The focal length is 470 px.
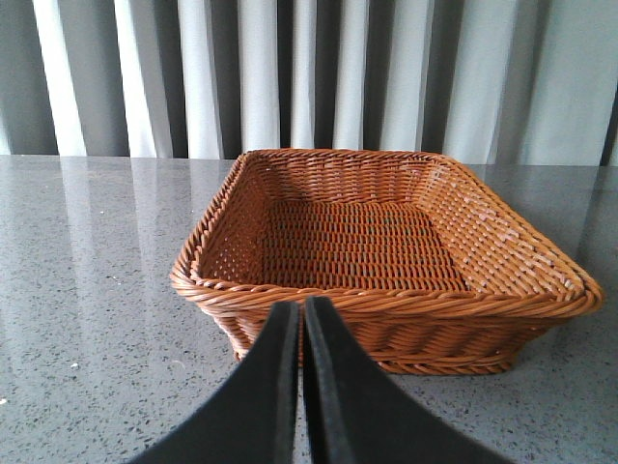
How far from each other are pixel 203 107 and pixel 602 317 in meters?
0.610

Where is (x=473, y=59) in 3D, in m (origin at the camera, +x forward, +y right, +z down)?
(0.729, 0.251, -0.231)

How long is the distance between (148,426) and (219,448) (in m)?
0.221

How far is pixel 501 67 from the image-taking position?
723 mm

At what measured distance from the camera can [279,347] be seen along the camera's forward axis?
0.087 metres

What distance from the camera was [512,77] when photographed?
0.738 metres

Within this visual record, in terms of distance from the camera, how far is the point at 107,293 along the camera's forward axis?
1.233 feet

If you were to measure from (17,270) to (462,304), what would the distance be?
37.0 cm

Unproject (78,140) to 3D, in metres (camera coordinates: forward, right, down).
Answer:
(0.761, -0.369, -0.111)

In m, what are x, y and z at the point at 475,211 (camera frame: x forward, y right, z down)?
(0.420, 0.147, 0.001)

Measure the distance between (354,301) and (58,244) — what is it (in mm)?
346

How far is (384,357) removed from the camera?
284 mm

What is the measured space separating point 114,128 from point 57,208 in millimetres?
269

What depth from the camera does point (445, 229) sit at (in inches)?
18.11

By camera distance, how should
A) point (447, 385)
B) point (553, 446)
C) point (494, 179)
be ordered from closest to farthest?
point (553, 446)
point (447, 385)
point (494, 179)

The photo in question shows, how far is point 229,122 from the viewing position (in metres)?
0.791

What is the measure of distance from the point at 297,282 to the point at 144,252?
161 mm

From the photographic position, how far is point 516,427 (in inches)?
10.08

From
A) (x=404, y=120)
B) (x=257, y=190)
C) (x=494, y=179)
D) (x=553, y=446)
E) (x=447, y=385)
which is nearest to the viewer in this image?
(x=553, y=446)

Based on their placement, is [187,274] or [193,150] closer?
[187,274]

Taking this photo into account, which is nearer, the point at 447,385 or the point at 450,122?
the point at 447,385

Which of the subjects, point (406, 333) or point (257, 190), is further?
point (257, 190)

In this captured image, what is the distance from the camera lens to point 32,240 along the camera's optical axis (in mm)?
471
